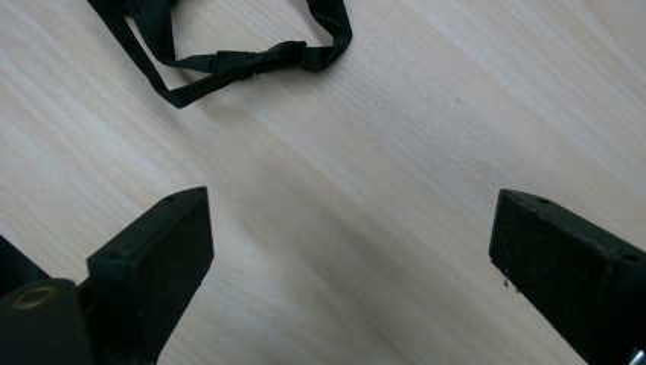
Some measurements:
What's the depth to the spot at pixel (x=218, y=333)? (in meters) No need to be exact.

0.15 meters

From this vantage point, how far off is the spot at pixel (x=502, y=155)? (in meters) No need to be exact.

0.15 meters

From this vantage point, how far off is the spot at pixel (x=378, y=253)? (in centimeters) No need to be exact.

15 centimeters

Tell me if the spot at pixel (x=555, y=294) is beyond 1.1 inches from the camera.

Yes

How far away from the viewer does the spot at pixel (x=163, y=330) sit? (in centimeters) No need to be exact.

7 centimeters

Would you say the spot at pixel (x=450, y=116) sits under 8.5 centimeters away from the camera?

No

